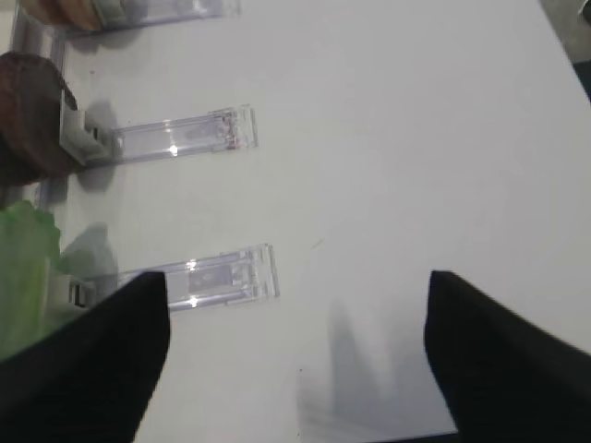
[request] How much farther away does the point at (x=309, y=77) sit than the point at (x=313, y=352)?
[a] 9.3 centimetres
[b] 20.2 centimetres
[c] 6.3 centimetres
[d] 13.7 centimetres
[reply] [a]
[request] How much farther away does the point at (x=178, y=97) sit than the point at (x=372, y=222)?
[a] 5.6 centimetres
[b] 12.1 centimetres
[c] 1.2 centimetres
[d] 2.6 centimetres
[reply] [a]
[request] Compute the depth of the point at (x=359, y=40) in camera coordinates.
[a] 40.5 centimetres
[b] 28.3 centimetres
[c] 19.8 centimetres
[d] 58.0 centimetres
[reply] [a]
